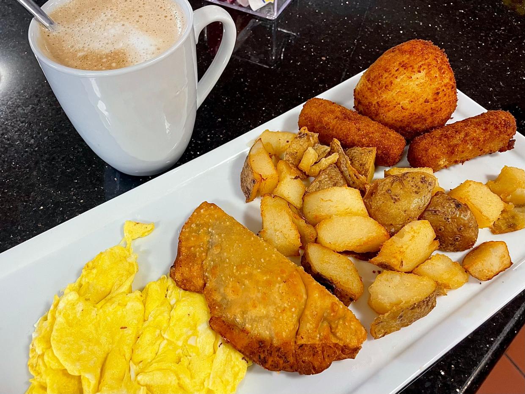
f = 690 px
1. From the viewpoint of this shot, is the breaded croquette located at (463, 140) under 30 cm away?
no
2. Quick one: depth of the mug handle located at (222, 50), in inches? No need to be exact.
18 in
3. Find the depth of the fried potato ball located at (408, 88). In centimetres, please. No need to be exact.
46 cm
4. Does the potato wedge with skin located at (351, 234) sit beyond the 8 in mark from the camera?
yes
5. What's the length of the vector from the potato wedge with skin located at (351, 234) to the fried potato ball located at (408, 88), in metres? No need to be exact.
0.11 m
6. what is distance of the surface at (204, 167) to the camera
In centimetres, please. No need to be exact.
47 cm
